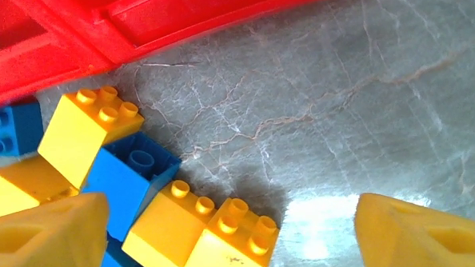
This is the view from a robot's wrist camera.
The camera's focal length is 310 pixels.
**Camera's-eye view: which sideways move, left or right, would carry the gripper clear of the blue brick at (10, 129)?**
Right.

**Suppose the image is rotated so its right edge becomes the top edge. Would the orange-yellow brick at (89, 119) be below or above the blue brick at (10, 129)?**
Above.

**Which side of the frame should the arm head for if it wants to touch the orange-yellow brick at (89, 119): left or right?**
Left.

